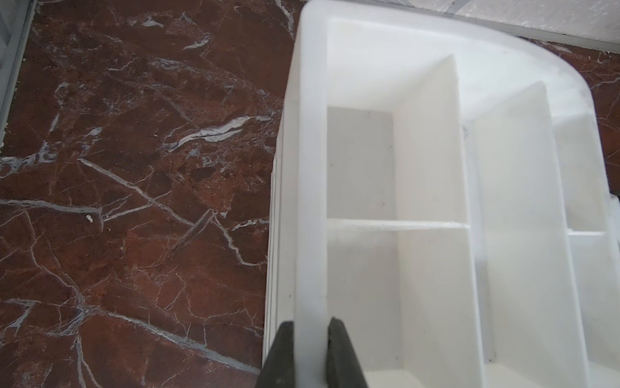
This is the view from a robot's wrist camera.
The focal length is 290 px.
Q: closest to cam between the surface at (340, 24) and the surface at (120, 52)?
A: The surface at (340, 24).
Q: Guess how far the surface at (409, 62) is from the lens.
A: 4.8 inches.
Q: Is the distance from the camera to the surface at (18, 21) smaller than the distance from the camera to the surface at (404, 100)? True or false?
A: False.
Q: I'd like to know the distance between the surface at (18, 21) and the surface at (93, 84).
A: 6.4 inches.
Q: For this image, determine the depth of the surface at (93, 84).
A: 13.1 inches.
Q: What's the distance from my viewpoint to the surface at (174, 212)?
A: 13.0 inches.
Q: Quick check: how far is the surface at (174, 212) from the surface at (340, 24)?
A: 11.4 inches.
